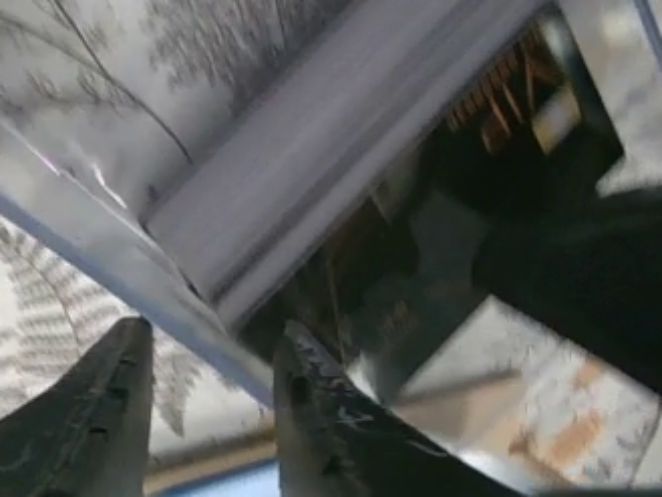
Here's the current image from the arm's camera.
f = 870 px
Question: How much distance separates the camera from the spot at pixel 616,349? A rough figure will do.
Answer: About 6 inches.

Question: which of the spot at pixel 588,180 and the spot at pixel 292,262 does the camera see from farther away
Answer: Looks like the spot at pixel 588,180.

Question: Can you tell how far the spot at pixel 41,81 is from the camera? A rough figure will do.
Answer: Approximately 6 inches.

